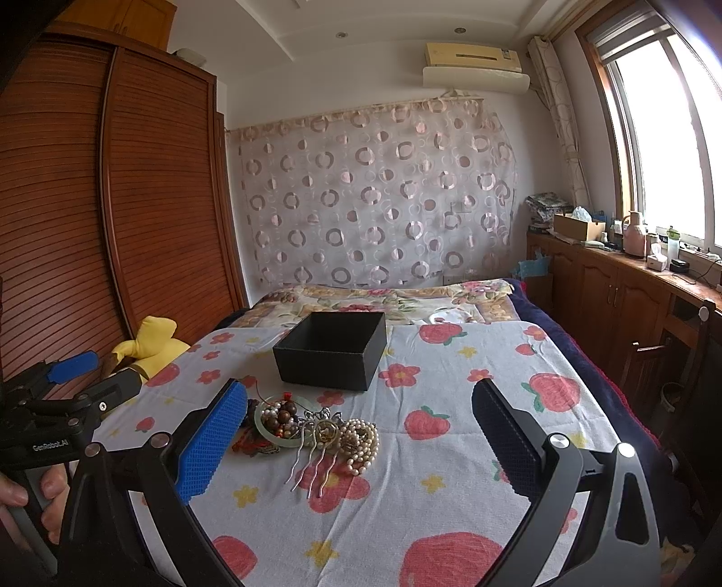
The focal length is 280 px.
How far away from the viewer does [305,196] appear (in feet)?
6.932

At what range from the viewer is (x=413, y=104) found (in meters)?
1.739

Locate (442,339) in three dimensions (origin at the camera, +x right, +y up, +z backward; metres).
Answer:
(0.136, -0.057, -0.440)

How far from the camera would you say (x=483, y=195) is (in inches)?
74.80

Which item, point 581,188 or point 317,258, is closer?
point 581,188

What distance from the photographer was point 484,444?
230 mm

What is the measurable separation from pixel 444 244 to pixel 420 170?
615mm

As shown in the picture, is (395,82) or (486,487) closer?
(486,487)

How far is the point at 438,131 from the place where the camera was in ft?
5.866

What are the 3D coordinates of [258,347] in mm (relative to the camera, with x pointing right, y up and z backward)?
(-186, -80, -485)

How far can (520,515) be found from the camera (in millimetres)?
145

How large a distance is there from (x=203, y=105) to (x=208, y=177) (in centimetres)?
42.7

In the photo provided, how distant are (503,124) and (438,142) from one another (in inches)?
23.74

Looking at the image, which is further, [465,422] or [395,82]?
[395,82]

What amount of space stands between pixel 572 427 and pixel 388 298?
4.052 feet

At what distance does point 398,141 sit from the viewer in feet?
6.125

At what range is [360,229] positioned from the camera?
2157 mm
